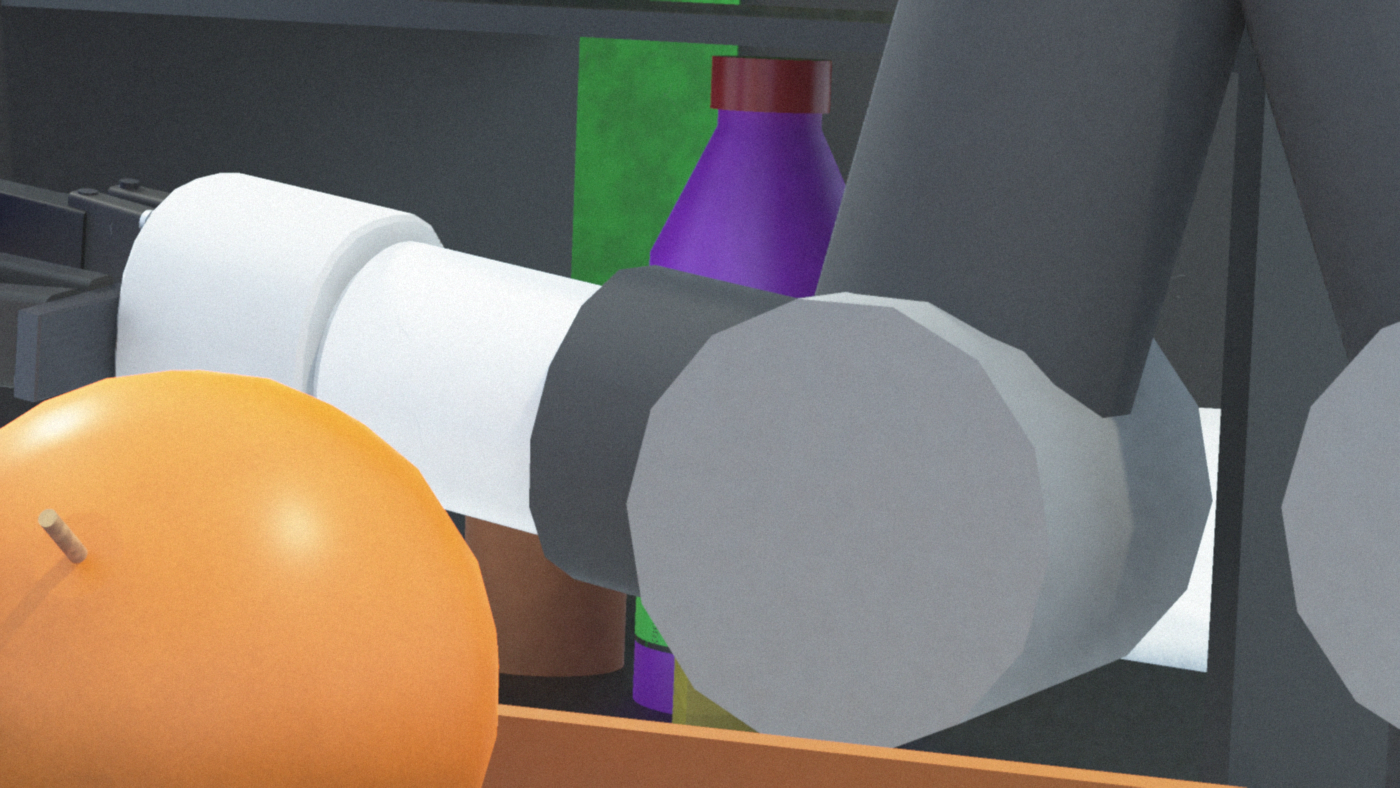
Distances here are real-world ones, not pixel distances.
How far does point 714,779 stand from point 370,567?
11.4 cm

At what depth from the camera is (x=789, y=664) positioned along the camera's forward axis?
73.5cm

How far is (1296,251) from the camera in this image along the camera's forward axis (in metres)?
0.825

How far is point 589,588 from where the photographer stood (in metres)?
1.050

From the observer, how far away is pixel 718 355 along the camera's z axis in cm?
73.7

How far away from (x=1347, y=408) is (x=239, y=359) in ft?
0.760

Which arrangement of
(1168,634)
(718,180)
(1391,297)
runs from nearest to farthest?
(1391,297), (718,180), (1168,634)

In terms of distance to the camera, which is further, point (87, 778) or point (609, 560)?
point (609, 560)

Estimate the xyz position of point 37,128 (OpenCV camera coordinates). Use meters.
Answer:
(-0.171, -0.069, 1.045)

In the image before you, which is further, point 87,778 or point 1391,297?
point 1391,297

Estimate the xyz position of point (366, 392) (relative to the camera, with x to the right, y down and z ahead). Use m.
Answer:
(-0.066, 0.000, 0.800)

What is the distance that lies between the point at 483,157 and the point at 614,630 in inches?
7.39

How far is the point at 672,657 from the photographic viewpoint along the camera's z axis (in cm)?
100.2

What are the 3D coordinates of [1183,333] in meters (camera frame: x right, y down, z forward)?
(0.220, -0.028, 1.841)

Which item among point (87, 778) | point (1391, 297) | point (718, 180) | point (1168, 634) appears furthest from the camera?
point (1168, 634)

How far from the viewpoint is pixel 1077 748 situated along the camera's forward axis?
0.980m

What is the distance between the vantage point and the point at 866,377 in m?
0.724

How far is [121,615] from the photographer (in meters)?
0.502

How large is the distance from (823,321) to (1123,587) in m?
0.081

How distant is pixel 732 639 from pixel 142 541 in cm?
24.7

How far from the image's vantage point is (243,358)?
0.810 m

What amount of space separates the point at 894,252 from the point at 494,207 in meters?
0.464

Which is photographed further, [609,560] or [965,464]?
[609,560]
